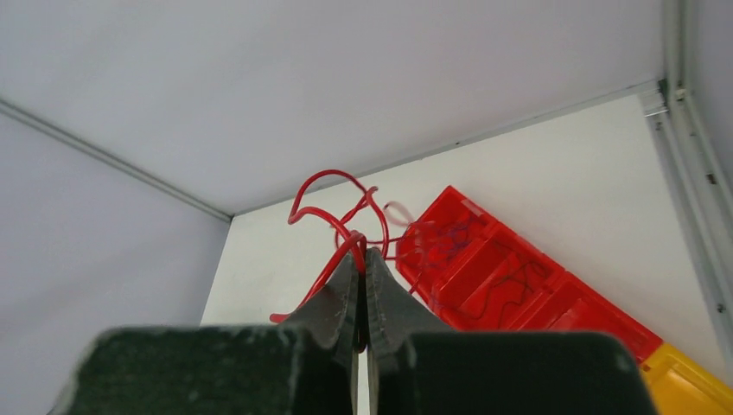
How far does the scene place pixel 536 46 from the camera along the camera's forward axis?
1.918 ft

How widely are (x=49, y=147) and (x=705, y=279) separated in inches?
51.58

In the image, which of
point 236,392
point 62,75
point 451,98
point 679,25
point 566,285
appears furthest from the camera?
point 62,75

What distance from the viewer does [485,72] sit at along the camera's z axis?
0.638 metres

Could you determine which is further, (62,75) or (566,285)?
(62,75)

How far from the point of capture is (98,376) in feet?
0.100

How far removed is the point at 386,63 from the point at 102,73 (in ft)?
1.869

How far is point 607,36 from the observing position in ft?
1.828

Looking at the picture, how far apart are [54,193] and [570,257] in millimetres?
1130

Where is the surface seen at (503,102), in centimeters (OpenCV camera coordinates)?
(25.4, -20.2, 69.2)

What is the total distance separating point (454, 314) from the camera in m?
0.598

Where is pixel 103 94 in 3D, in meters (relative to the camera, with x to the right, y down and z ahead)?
(-0.567, -0.250, 0.794)

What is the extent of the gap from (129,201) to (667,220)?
3.932 feet

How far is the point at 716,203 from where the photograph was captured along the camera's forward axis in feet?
1.683

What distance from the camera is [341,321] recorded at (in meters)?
0.079

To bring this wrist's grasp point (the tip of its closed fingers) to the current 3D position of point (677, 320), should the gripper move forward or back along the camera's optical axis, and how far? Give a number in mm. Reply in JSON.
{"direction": "forward", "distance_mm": 301}

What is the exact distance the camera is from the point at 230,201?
3.807ft

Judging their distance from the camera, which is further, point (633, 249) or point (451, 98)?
point (451, 98)

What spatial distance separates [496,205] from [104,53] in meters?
0.780

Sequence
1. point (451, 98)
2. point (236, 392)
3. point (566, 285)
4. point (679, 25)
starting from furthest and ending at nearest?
point (451, 98) → point (679, 25) → point (566, 285) → point (236, 392)

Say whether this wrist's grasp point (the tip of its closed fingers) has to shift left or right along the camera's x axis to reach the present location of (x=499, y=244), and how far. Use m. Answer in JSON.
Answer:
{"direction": "right", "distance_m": 0.206}

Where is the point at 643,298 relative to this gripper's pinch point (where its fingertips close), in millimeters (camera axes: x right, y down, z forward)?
(360, 96, 329)

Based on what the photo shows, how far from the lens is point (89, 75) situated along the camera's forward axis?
74.7 centimetres

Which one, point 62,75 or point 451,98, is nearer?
point 451,98

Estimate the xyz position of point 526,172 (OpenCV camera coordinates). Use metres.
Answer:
(0.284, -0.068, 0.662)

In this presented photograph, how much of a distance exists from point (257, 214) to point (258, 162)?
24.4cm

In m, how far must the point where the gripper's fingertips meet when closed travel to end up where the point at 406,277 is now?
0.532
